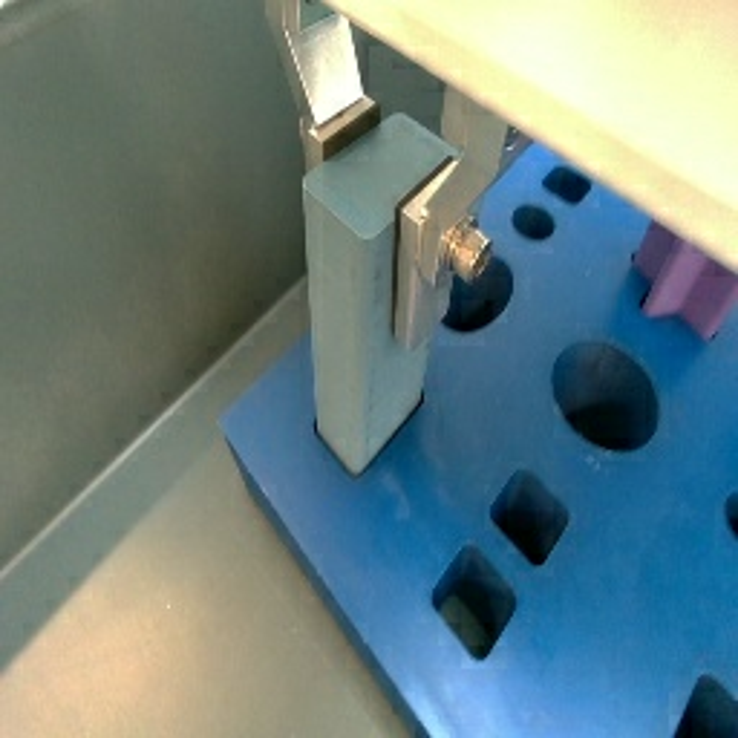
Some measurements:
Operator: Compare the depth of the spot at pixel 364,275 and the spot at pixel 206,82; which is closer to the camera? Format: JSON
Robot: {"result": "spot at pixel 364,275"}
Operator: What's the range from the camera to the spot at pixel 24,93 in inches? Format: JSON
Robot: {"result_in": 7.0}
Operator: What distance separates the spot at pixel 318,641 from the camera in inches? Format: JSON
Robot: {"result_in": 7.8}
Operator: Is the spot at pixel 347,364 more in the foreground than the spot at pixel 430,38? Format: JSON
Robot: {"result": false}
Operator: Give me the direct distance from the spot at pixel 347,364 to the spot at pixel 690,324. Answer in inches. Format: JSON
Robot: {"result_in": 6.5}
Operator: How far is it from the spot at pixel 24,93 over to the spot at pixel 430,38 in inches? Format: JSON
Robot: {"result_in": 7.1}
